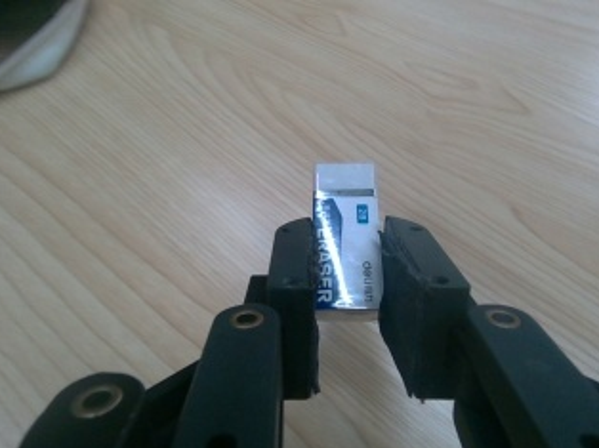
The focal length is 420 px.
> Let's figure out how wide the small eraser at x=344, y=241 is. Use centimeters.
1.4 cm.
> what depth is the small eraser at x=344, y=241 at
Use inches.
3.7 in.
